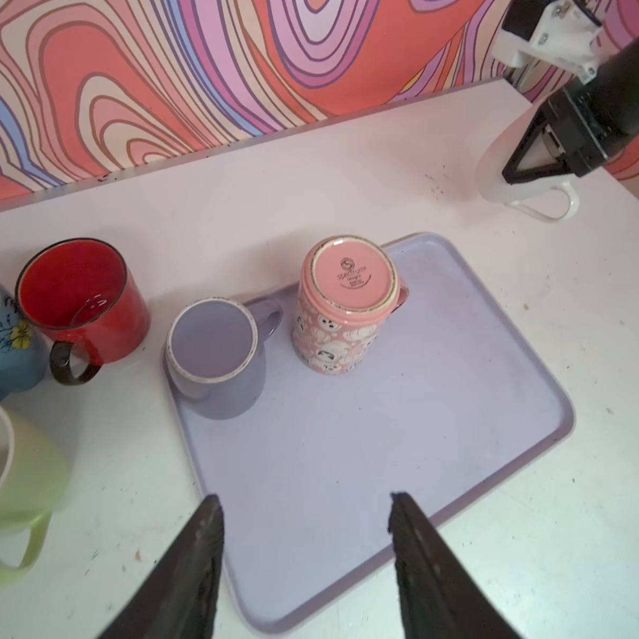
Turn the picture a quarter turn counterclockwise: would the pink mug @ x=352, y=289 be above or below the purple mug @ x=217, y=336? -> above
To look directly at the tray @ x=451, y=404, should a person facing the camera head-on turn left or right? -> left
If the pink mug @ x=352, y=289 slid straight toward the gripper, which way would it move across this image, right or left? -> left
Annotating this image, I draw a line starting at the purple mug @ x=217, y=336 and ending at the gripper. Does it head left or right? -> right
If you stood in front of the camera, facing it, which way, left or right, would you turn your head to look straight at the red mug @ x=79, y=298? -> right
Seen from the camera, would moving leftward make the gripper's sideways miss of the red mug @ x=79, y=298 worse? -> no
